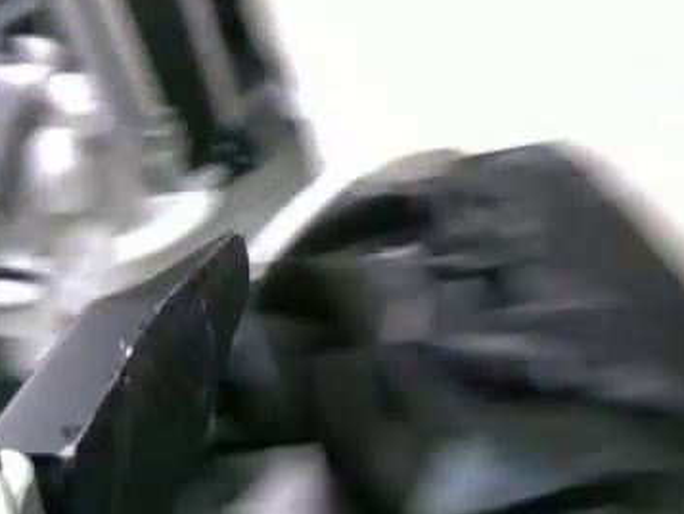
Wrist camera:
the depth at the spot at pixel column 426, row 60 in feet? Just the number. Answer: 2.0
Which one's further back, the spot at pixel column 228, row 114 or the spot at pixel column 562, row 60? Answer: spot at pixel column 228, row 114
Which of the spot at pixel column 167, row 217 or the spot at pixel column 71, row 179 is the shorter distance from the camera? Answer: spot at pixel column 167, row 217
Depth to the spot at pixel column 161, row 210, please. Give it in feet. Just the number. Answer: 4.4
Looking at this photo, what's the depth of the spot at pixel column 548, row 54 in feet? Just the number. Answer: 1.5
